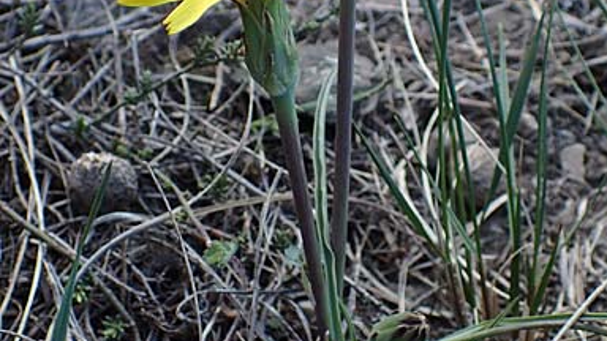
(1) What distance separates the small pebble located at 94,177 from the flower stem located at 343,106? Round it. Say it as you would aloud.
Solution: Three inches
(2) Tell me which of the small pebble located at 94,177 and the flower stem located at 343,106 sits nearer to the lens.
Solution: The flower stem
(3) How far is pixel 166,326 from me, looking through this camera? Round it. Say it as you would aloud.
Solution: Twelve inches
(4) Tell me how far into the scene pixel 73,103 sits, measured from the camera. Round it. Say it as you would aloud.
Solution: Thirteen inches
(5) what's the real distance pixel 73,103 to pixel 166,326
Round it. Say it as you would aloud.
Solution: Two inches
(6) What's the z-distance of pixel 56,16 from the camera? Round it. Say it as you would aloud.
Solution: Fourteen inches
